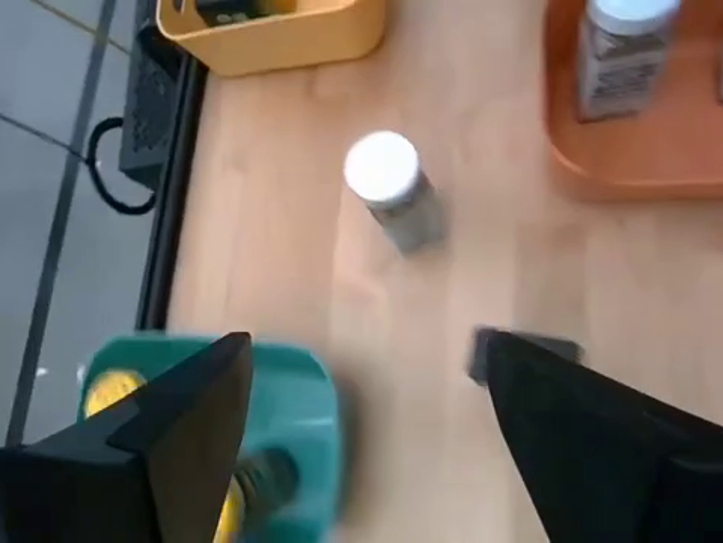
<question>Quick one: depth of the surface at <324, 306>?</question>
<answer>39.6 cm</answer>
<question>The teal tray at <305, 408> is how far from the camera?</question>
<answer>37.8 cm</answer>
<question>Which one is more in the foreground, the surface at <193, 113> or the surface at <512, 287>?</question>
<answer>The surface at <512, 287></answer>
